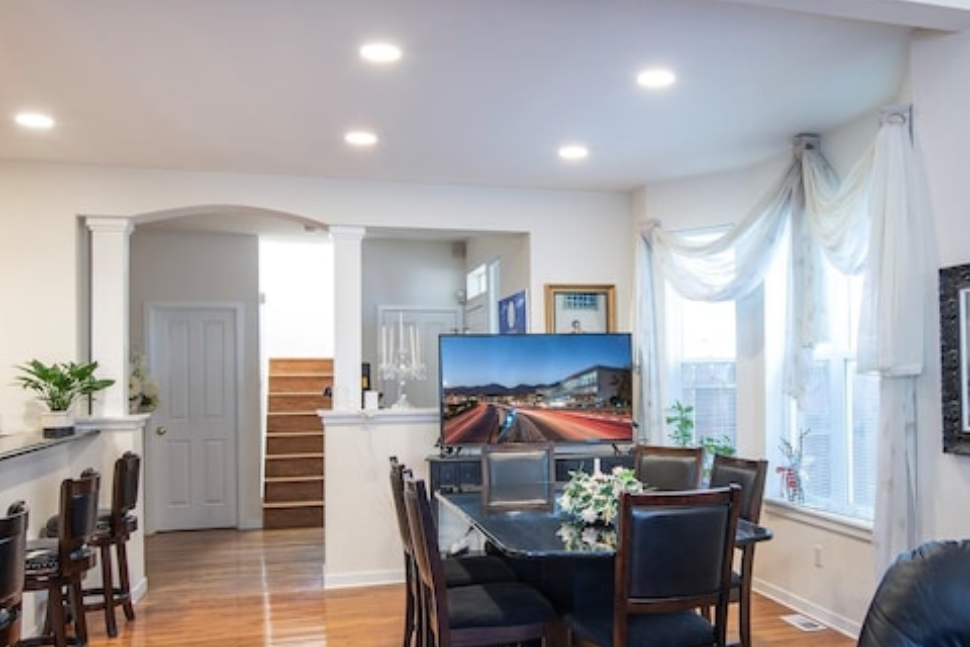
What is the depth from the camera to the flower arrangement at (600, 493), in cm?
342.6
